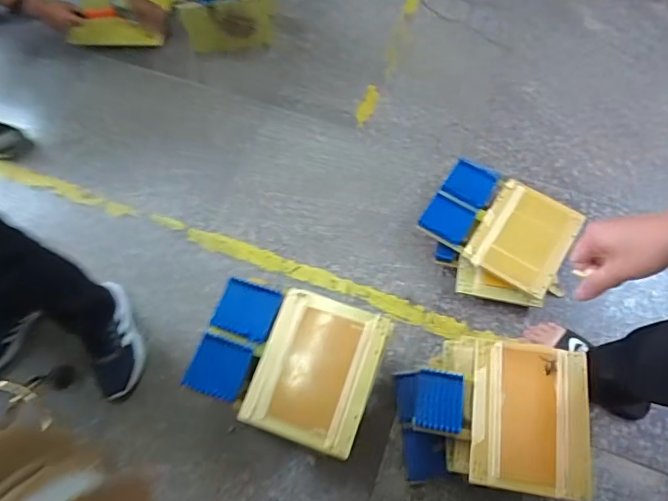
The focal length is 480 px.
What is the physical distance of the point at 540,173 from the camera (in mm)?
1286

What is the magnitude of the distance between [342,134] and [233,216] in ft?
1.276

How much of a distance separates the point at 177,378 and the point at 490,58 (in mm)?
1250

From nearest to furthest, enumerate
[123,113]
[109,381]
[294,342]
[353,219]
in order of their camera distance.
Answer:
1. [294,342]
2. [109,381]
3. [353,219]
4. [123,113]

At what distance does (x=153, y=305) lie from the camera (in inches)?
46.36

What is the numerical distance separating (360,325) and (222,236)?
53.6cm

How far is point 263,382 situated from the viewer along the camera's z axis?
83.7 cm

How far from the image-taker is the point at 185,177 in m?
1.317

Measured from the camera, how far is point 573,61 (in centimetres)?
142.0

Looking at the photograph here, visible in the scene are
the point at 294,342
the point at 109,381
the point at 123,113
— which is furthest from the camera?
the point at 123,113

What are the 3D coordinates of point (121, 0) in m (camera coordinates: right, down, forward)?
(-0.617, -0.728, 1.391)

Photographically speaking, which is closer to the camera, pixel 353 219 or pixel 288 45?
pixel 353 219

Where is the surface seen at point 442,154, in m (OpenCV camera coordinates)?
(0.297, -0.264, 1.312)

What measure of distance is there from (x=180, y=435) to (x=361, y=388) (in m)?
0.469

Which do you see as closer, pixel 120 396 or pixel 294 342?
pixel 294 342

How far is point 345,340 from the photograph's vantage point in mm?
857

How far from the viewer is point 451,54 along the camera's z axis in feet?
4.770

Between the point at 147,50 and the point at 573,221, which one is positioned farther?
the point at 147,50

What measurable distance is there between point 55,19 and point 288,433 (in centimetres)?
130.8

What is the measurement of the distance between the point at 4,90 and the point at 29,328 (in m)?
0.938

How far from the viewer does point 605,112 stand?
4.433 ft

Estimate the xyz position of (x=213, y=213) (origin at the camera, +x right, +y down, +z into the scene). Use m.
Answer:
(-0.321, -0.099, 1.271)

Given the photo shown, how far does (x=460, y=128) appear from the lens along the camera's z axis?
4.426ft
